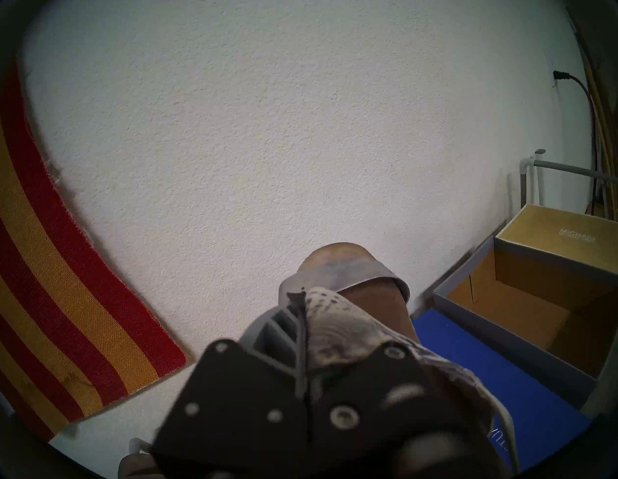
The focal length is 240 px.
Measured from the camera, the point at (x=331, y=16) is 25 cm away.
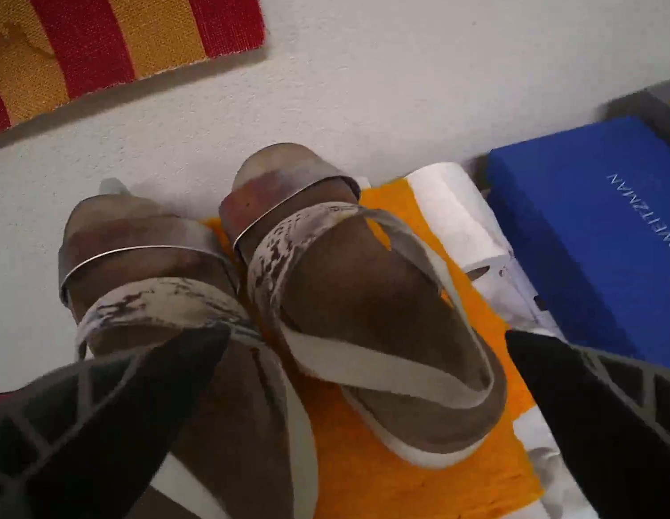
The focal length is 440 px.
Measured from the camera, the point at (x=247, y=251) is 25 cm away.
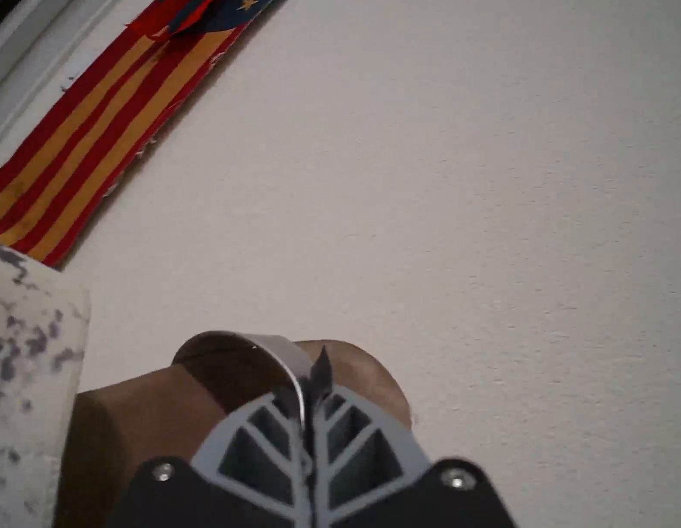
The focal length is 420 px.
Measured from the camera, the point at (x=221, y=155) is 48 cm away.
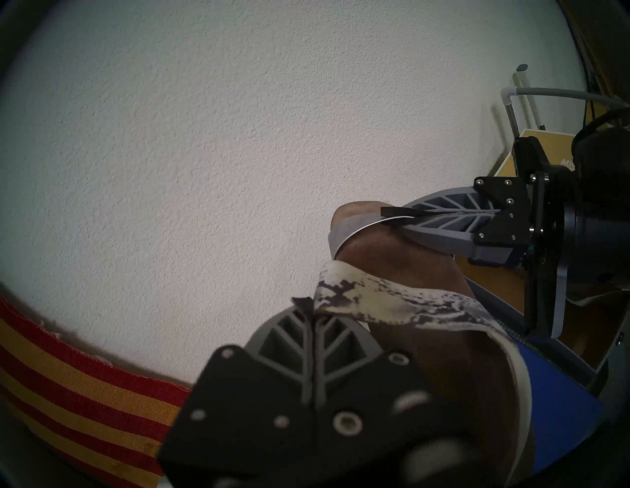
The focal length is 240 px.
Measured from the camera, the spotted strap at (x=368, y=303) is 11 cm away.
